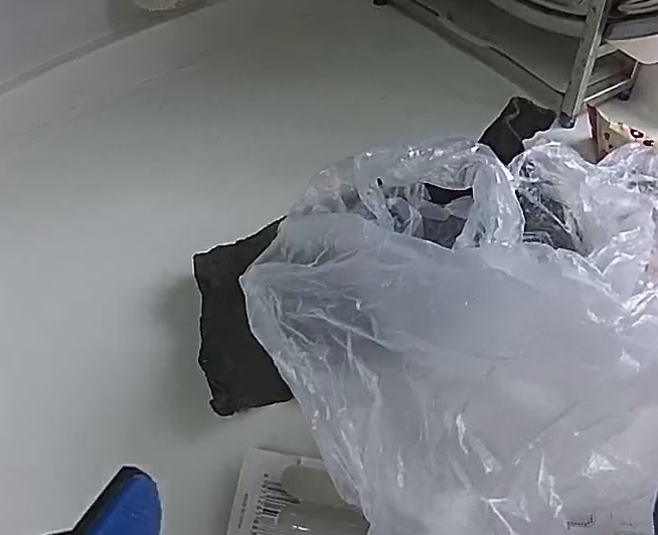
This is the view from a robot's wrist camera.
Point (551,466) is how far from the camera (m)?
About 0.150 meters
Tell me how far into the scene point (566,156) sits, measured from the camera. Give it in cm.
About 25.1 centimeters
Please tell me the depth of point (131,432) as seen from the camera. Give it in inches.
About 10.1 inches
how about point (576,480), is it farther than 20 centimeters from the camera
Nope
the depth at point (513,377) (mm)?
About 152 millimeters
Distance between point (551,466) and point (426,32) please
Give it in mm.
About 396 millimeters
